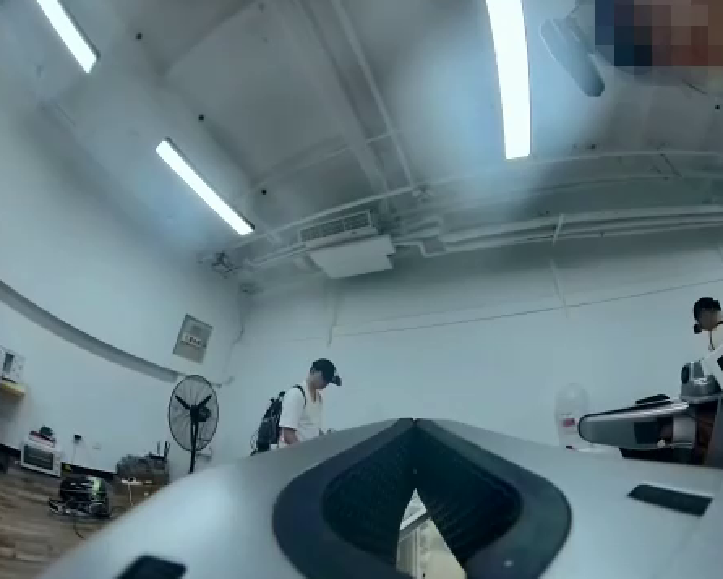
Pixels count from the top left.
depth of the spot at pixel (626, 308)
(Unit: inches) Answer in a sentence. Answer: The estimated depth of the spot at pixel (626, 308) from the camera is 60.0 in.
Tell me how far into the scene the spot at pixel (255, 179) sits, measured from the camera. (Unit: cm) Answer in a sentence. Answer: From where the picture was taken, the spot at pixel (255, 179) is about 275.6 cm away.
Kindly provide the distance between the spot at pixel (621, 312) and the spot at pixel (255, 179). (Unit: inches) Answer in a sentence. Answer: A straight line from the spot at pixel (621, 312) to the spot at pixel (255, 179) would be 167.0 in long.
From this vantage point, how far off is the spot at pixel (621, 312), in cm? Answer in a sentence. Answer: The camera sees the spot at pixel (621, 312) at a depth of 153.9 cm.
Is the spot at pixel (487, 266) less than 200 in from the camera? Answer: Yes
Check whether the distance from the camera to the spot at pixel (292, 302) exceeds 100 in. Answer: Yes
